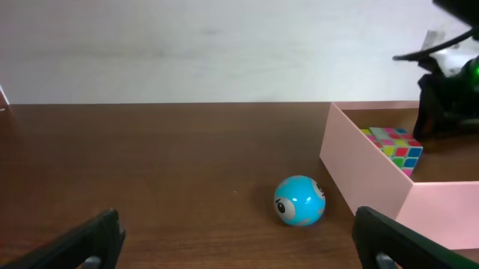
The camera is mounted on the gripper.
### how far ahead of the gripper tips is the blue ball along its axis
5 inches

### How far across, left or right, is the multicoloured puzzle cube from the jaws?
right 9 inches

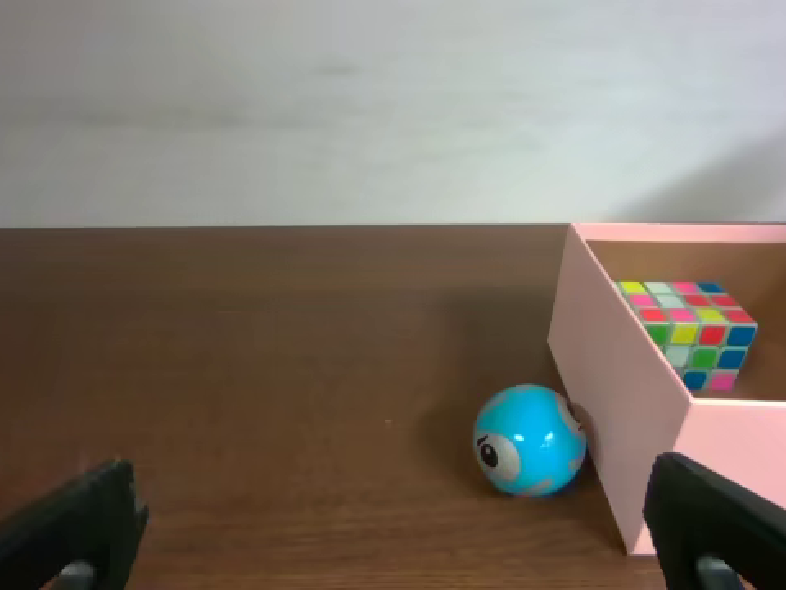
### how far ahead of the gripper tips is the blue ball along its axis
5 inches

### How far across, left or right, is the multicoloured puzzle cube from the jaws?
right 8 inches

